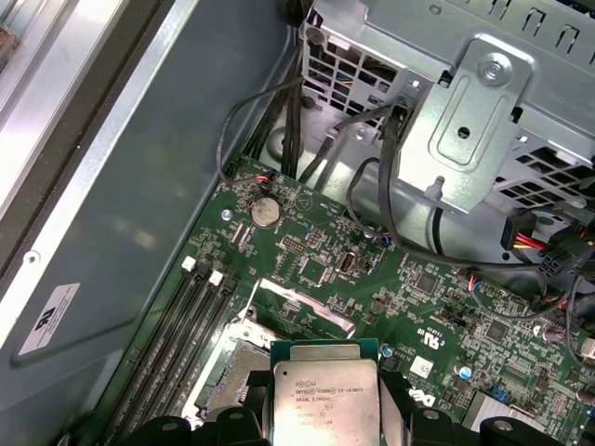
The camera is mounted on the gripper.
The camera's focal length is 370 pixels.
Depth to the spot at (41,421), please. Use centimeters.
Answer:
Close to 19.4 centimeters.
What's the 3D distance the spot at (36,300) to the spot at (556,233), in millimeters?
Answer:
Roughly 239 millimeters.
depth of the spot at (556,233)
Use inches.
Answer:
Roughly 7.5 inches from the viewpoint.
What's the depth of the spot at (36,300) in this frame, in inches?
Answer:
Close to 5.2 inches.
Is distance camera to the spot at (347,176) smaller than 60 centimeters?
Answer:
yes
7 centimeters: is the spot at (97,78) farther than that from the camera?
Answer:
yes
